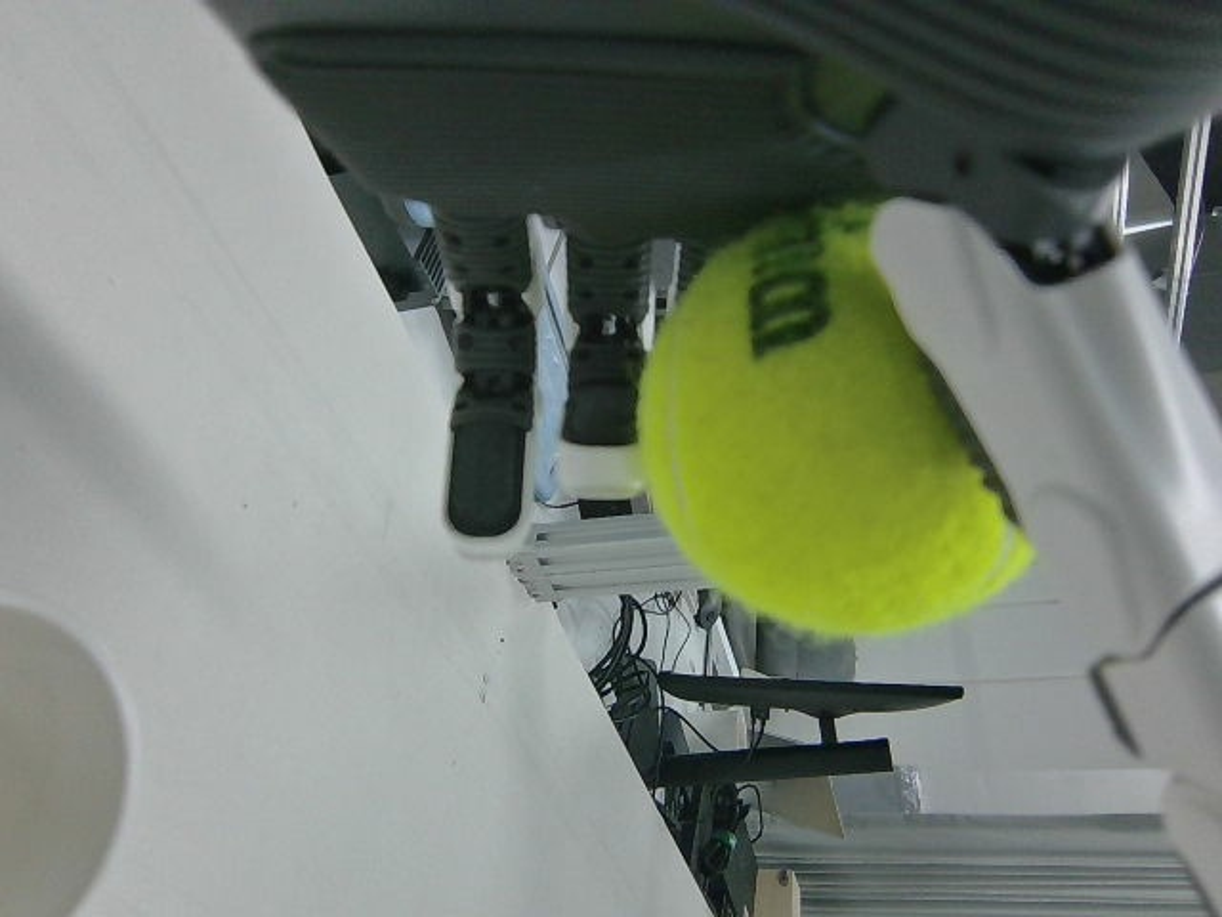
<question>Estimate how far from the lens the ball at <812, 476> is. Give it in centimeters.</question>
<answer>Approx. 10.1 cm</answer>
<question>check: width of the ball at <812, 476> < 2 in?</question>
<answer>Yes</answer>
